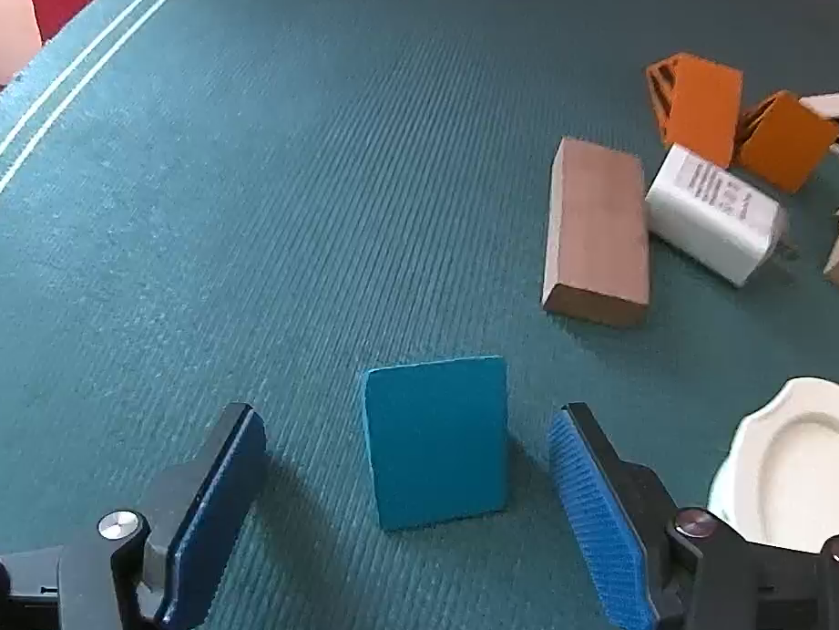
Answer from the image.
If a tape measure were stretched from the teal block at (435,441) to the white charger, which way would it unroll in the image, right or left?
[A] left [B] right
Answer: B
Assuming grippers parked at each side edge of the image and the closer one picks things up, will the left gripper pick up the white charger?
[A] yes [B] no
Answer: B
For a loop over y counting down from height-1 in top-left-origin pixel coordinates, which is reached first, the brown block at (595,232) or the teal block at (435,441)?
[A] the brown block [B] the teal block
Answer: B
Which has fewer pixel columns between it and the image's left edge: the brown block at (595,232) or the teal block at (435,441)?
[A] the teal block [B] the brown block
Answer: A
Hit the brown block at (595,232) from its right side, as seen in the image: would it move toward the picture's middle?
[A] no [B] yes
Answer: B
